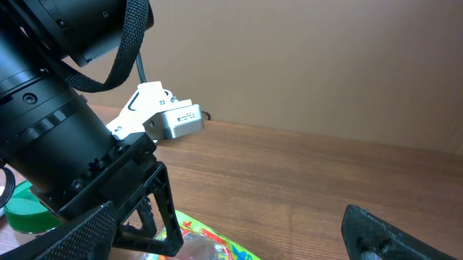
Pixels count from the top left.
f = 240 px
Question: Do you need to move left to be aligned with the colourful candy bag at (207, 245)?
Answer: Yes

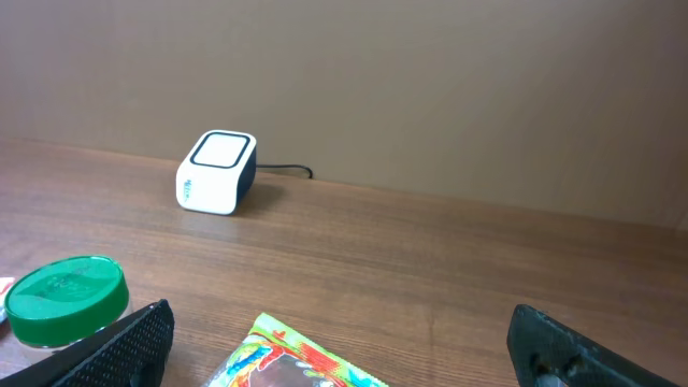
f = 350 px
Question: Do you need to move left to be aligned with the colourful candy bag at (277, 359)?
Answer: Yes

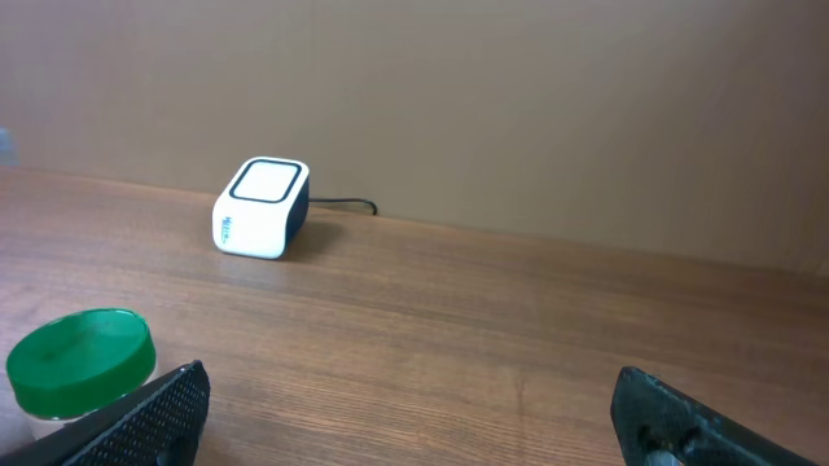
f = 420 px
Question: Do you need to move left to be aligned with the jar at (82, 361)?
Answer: Yes

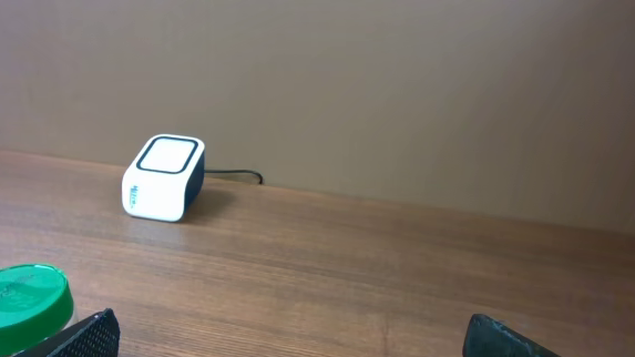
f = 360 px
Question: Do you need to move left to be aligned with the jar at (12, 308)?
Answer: Yes

